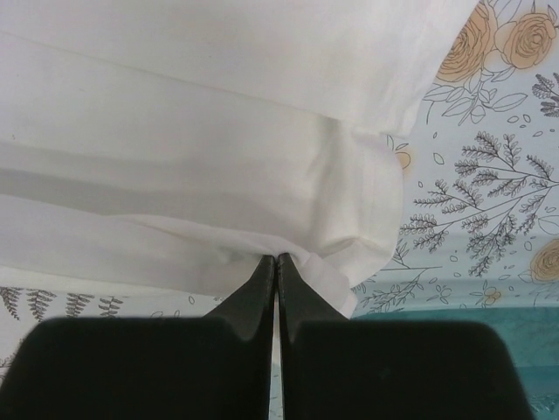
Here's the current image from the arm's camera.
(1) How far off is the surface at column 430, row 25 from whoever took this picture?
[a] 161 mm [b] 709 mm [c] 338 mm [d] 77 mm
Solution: a
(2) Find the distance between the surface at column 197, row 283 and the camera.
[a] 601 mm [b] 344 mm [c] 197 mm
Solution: c
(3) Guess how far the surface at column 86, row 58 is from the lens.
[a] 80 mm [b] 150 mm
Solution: b
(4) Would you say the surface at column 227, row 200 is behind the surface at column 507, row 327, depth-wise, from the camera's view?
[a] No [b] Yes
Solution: a
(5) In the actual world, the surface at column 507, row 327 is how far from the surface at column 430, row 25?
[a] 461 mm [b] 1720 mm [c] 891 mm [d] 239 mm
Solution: d
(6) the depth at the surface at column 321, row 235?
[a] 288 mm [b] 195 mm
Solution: b
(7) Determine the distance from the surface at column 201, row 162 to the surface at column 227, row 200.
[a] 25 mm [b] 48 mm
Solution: a
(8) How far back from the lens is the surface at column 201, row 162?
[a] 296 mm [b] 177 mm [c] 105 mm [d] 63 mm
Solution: b
